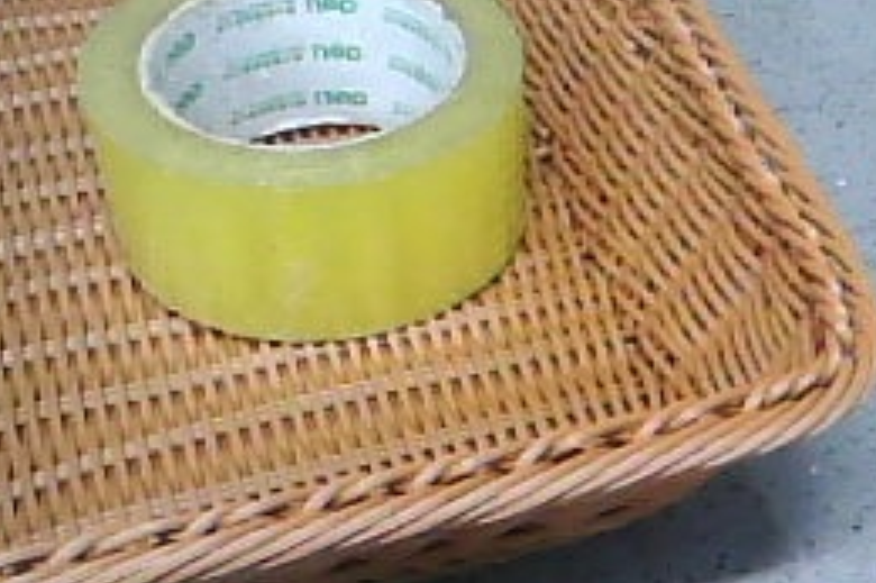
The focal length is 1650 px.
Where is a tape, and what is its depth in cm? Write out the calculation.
Position in the image: (352, 234)
Edge pixels: (96, 141), (523, 141)
Size in pixels = 523 - 96 = 427 px
True size ≈ 10.2 cm
Depth = focal length * true size / size in pixels = 1650 * 10.2 / 427 = 39.4 cm
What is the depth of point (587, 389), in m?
0.414
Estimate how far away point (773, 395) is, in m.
0.341
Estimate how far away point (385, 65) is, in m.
0.458
